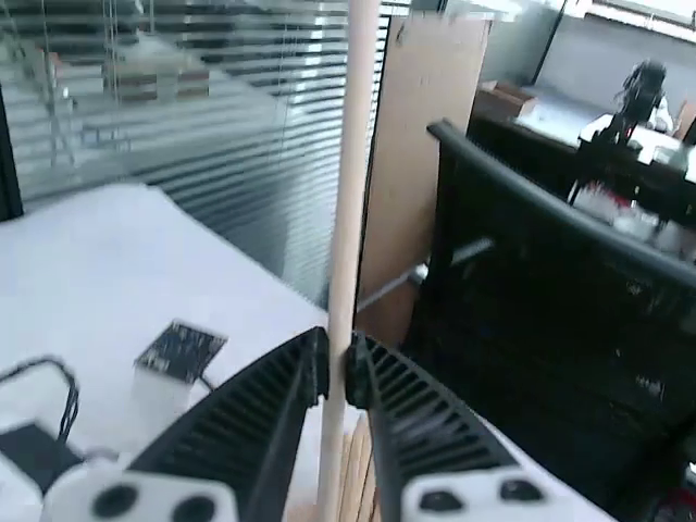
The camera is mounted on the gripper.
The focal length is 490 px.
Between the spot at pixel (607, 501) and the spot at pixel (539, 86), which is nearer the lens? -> The spot at pixel (607, 501)
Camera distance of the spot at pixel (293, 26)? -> 35.7 in
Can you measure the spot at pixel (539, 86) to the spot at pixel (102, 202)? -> 73.4 in
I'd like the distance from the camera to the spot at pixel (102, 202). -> 26.7 in
